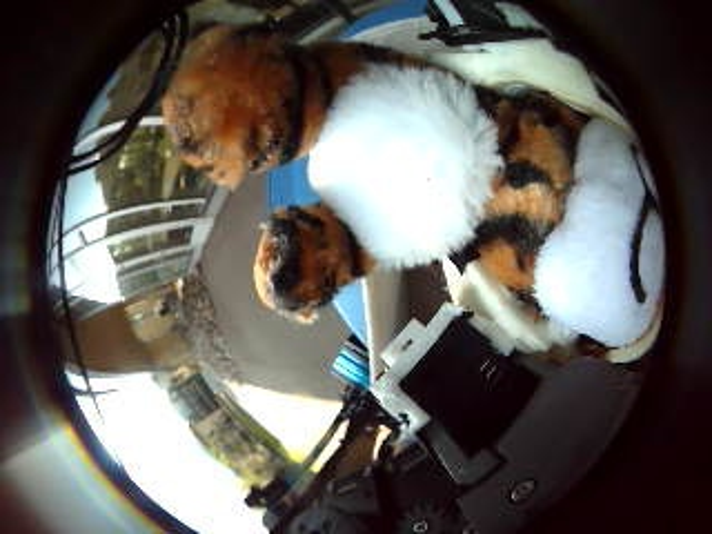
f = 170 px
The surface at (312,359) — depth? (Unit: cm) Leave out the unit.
183.3
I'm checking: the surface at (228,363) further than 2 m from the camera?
Yes.
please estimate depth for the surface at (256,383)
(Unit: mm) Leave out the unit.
3456
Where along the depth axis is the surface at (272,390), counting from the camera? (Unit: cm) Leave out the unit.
301.8
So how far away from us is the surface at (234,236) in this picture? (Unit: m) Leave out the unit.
1.895
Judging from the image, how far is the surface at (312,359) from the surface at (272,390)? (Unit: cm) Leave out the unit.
252.8
